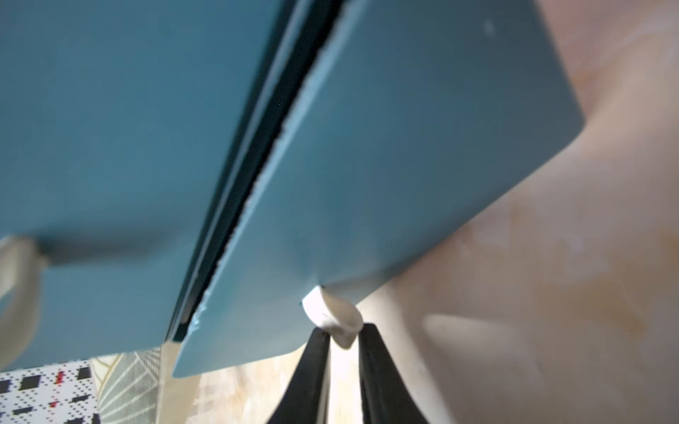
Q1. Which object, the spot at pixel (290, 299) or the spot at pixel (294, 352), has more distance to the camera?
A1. The spot at pixel (294, 352) is the farther one.

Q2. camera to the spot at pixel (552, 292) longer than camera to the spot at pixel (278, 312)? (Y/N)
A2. N

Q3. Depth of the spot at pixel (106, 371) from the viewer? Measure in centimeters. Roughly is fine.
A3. 20 centimetres.

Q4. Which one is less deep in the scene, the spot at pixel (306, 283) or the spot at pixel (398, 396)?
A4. The spot at pixel (398, 396) is the nearer one.

